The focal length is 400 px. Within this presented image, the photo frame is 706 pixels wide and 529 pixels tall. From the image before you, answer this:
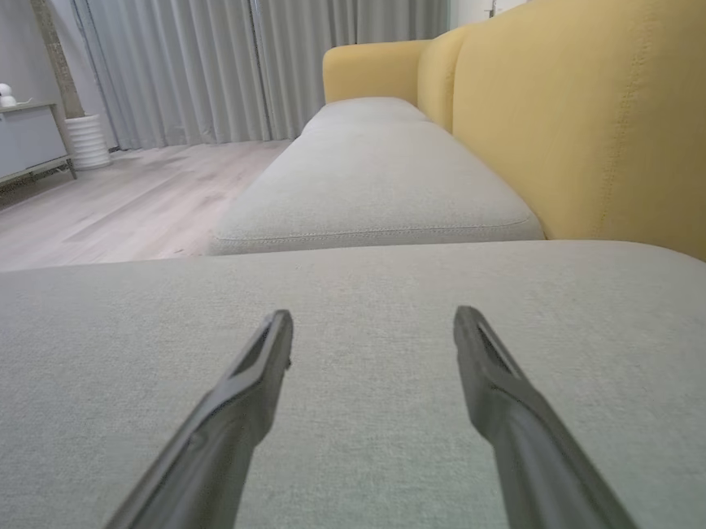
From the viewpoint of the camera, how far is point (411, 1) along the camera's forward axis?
3.253 m

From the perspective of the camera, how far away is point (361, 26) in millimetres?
3346

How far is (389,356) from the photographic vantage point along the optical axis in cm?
26.5

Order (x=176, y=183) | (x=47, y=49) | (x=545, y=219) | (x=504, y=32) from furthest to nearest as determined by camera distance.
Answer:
(x=47, y=49) → (x=176, y=183) → (x=504, y=32) → (x=545, y=219)

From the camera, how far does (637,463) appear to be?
18.6 centimetres

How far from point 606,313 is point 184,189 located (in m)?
2.357

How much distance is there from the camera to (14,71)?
274.6 cm

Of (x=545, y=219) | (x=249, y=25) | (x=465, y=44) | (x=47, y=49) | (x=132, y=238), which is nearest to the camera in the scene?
(x=545, y=219)

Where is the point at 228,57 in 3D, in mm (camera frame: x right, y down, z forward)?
(-1043, -1744, 3492)

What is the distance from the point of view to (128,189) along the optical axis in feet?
7.896

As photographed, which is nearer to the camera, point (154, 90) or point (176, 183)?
point (176, 183)

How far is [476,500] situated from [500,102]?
93.0 cm

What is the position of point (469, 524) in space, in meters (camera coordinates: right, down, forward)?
(0.052, 0.116, 0.168)

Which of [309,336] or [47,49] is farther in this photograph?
[47,49]

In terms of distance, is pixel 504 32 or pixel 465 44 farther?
pixel 465 44

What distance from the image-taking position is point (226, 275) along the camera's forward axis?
402 mm

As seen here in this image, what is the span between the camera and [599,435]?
201 mm

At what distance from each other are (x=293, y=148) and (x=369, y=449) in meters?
1.084

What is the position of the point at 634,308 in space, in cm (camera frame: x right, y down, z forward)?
(22.3, 3.5, 30.5)

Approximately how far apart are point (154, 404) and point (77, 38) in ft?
14.133

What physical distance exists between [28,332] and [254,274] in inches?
7.40

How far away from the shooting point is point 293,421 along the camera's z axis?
22.2cm

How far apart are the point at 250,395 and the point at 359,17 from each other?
3815 millimetres
